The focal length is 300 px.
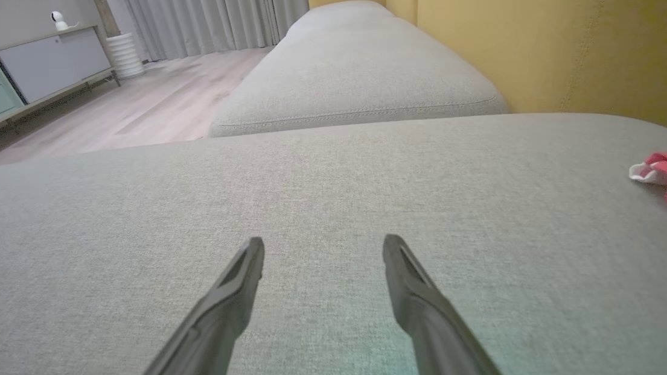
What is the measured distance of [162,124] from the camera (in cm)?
162.8

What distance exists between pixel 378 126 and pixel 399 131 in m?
0.029

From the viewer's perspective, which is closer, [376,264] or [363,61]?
[376,264]

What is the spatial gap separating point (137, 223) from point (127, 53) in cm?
336.5

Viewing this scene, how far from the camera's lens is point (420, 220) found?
0.647 feet

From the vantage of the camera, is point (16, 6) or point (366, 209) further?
point (16, 6)

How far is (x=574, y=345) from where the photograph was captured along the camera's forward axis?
0.126m

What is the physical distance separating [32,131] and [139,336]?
8.382ft

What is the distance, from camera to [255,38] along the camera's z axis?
11.264 ft

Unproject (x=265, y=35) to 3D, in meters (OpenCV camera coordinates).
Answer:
(-0.754, -1.660, 3.424)

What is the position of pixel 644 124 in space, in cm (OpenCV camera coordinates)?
(33.6, -6.9, 32.9)

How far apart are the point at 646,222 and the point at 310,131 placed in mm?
301

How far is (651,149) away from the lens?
0.269 m

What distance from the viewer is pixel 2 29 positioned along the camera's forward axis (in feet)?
6.221

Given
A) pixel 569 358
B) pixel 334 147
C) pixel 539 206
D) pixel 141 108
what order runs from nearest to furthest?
pixel 569 358, pixel 539 206, pixel 334 147, pixel 141 108

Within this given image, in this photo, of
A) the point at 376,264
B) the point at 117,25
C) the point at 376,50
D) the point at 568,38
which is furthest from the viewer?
the point at 117,25

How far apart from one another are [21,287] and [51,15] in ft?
10.486

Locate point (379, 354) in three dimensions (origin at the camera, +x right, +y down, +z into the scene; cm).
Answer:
(2.1, 7.6, 12.8)

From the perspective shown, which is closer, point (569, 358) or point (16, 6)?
point (569, 358)

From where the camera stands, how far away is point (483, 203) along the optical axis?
209 mm

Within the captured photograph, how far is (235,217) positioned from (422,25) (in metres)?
1.325

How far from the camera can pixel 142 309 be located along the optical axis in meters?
0.154

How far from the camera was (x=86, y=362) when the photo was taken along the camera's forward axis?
0.433ft
